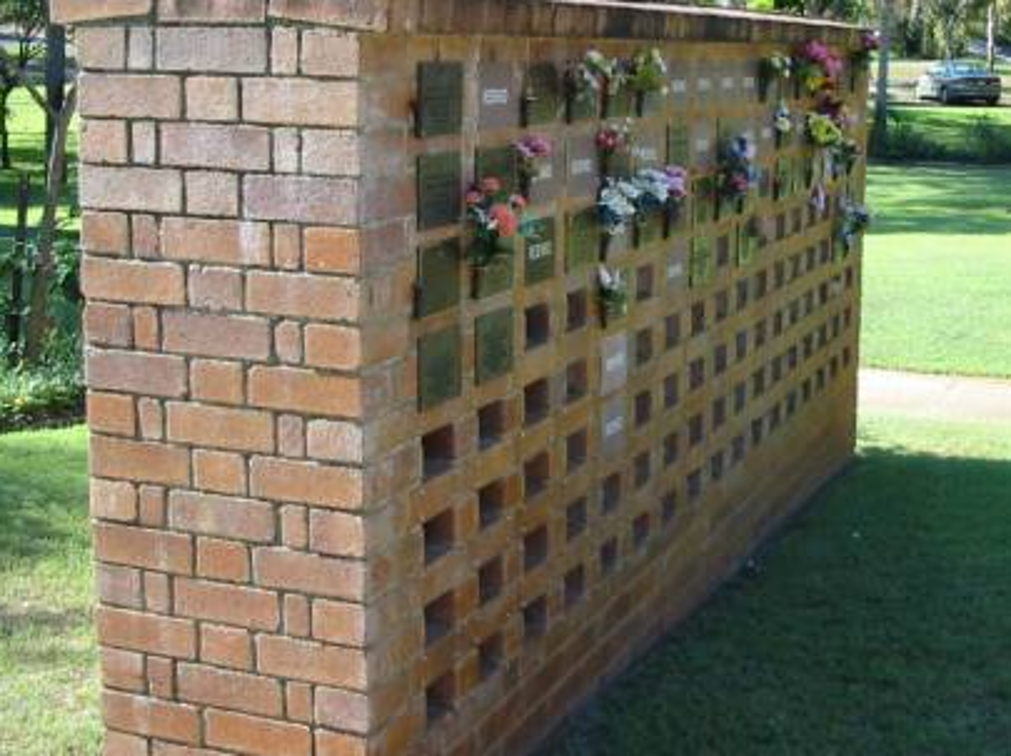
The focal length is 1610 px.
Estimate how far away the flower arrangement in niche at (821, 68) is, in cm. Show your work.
Edges: (815, 38), (815, 92)
Real span: about 22.2 cm
Span in pixels = 92 - 38 = 54 px
Depth = focal length * real span / span in pixels = 1610 * 22.2 / 54 = 661.9 cm
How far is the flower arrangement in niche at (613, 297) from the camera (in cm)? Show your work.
Edges: (605, 263), (611, 322)
Real span: about 17.0 cm
Span in pixels = sqrt((611 - 605)^2 + (322 - 263)^2) = 59 px
Depth = focal length * real span / span in pixels = 1610 * 17.0 / 59 = 463.9 cm
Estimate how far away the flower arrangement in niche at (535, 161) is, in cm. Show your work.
Edges: (528, 134), (535, 194)
Real span: about 14.9 cm
Span in pixels = sqrt((535 - 528)^2 + (194 - 134)^2) = 60 px
Depth = focal length * real span / span in pixels = 1610 * 14.9 / 60 = 399.8 cm
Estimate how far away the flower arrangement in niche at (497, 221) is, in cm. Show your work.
Edges: (487, 176), (487, 264)
Real span: about 20.2 cm
Span in pixels = 264 - 176 = 88 px
Depth = focal length * real span / span in pixels = 1610 * 20.2 / 88 = 369.6 cm
